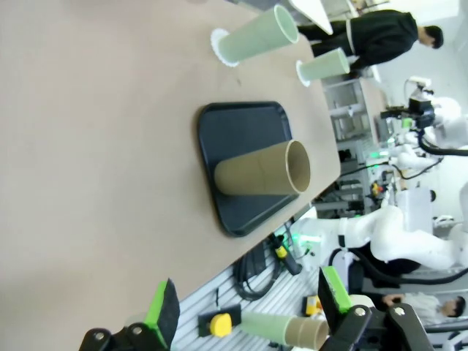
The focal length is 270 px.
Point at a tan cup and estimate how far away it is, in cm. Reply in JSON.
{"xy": [263, 170], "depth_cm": 40.3}
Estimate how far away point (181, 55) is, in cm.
45.6
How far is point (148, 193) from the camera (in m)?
0.381
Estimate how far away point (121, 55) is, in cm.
35.9
